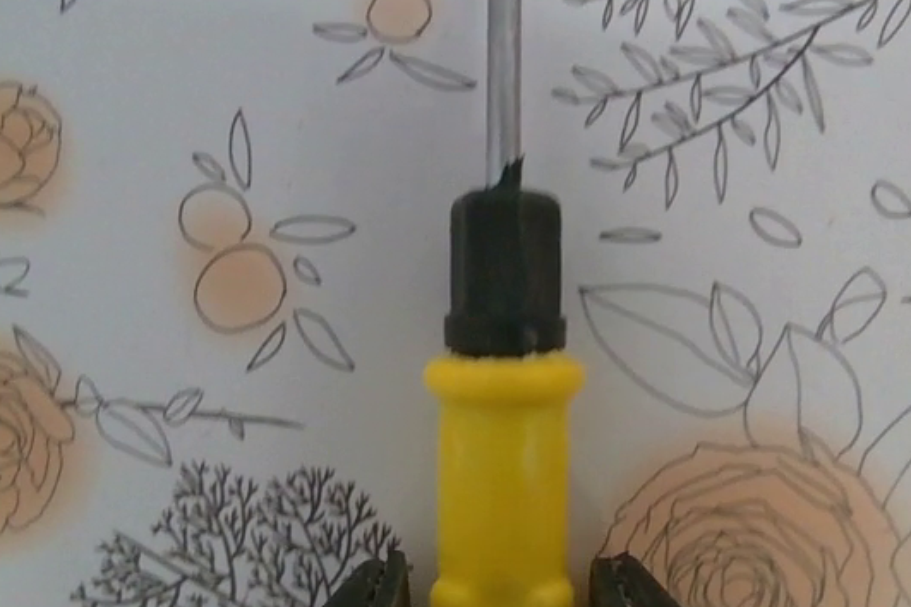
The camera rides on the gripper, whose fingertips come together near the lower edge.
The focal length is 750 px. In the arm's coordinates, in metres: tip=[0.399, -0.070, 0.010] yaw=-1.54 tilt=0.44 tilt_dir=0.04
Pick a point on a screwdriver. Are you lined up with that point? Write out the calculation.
Screwdriver: at (505, 381)
Spot straight below the gripper: (499, 597)
Offset right in the image ≈ 0.002 m
Offset up in the image ≈ 0.029 m
Image right, in the arm's axes = (cos(yaw), sin(yaw)) = (cos(-1.54), sin(-1.54)) = (0.031, -1.000)
Image up, in the arm's axes = (-sin(yaw), cos(yaw)) = (1.000, 0.031)
Move = offset right * image right + offset up * image up = 0.002 * (0.031, -1.000) + 0.029 * (1.000, 0.031) = (0.029, -0.001) m
Target = tip + move = (0.399, -0.070) + (0.029, -0.001) = (0.428, -0.071) m
Distance to move = sqrt(0.029^2 + (-0.001)^2) = 0.029 m
Lined up (within 0.02 m)? 0.029 >= 0.02, so no
